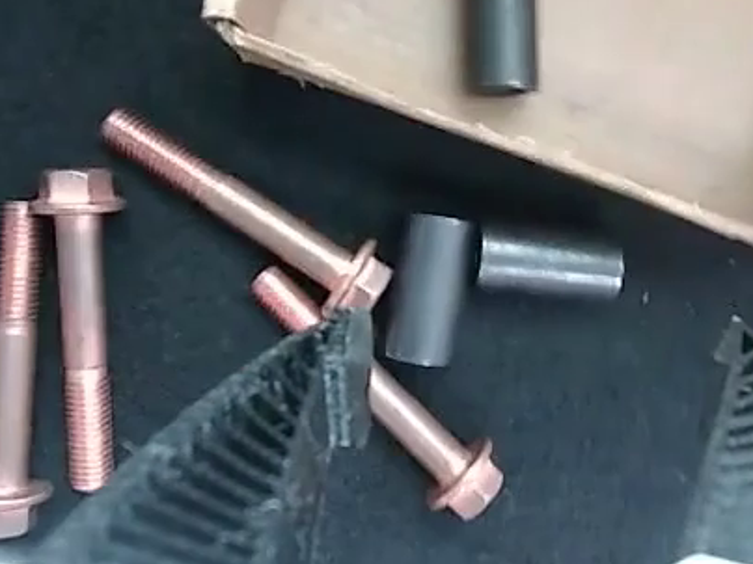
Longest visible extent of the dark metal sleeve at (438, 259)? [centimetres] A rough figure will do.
3
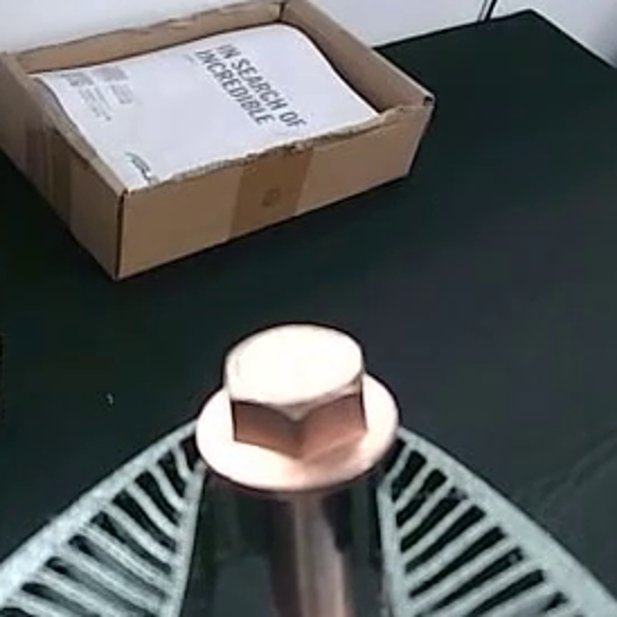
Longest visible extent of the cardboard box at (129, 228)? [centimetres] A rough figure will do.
20
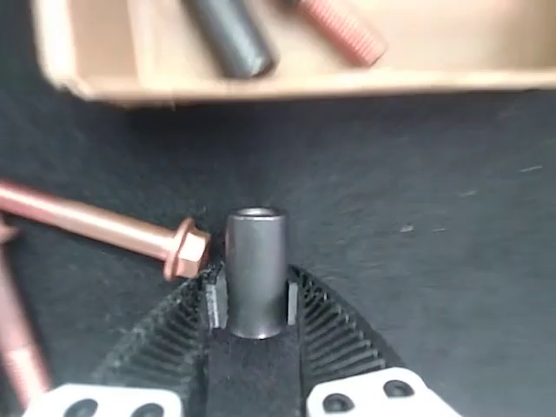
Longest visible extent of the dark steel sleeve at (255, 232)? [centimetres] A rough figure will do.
4
